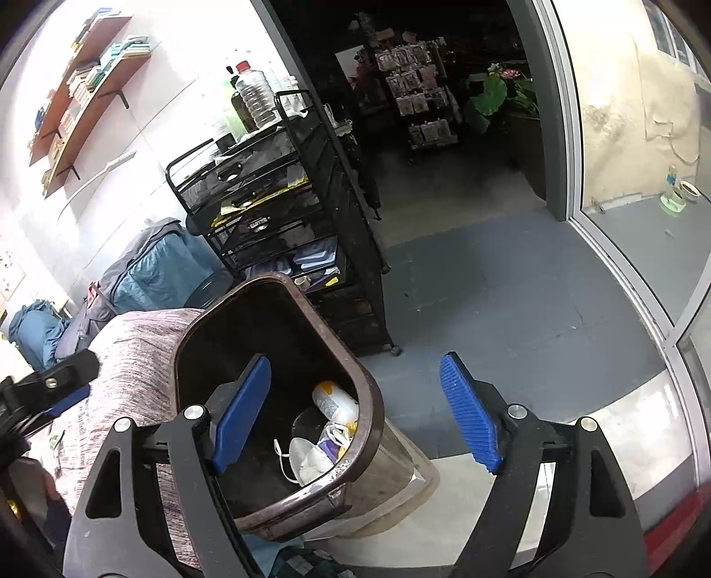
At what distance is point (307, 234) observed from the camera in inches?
26.41

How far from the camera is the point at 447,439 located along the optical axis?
2.253 ft

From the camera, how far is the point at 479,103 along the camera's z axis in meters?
1.273

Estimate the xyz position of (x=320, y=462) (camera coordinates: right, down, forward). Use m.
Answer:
(-0.056, 0.268, 0.357)

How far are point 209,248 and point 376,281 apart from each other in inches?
33.66

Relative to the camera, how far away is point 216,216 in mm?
628

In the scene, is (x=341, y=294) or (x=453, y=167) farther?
(x=453, y=167)

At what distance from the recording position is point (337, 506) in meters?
0.143

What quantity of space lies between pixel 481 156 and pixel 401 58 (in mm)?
1168

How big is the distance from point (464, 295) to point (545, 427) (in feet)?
3.487

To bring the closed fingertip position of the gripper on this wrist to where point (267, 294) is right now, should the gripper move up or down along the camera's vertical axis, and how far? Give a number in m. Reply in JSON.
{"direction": "up", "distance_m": 0.027}

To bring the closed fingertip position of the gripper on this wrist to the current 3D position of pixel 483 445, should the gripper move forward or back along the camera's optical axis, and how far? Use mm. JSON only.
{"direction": "back", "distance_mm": 63}

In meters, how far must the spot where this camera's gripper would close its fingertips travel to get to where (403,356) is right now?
0.872

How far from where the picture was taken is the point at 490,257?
3.763ft

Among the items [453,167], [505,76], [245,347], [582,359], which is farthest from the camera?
[453,167]

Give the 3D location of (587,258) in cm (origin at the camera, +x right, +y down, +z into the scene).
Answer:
(100.8, -12.6, 87.8)

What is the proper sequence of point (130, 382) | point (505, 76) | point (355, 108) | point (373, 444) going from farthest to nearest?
point (355, 108), point (505, 76), point (130, 382), point (373, 444)

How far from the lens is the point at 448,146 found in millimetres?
2363

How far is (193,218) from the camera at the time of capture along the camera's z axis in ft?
2.001

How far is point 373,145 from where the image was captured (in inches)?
111.07

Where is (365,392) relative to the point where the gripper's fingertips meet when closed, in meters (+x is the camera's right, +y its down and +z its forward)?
(0.005, 0.041, 0.063)

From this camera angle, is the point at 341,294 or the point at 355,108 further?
the point at 355,108

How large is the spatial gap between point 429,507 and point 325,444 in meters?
0.399

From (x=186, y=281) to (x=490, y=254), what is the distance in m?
1.362

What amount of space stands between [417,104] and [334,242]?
2212mm

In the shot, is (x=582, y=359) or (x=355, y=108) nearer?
(x=582, y=359)

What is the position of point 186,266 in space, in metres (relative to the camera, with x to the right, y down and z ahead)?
(-0.739, -0.092, 1.026)
